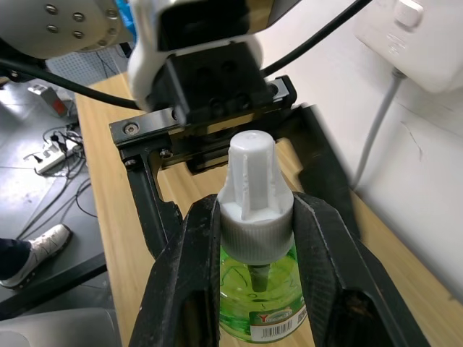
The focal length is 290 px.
Does the white cap measure less than 4.5 cm from side to side? (yes/no)
yes
Report the longest visible dimension of the white cap. Report lengths in centimeters. Use a full sentence.
The true length of the white cap, not its pixel size, is 4 cm.
Not the pixel distance, the real one: how far is the white cap at [255, 198] from the green liquid bottle at [262, 306] in centimeters? Use a full sentence.
Measured point to point, the white cap at [255, 198] and the green liquid bottle at [262, 306] are 5 cm apart.
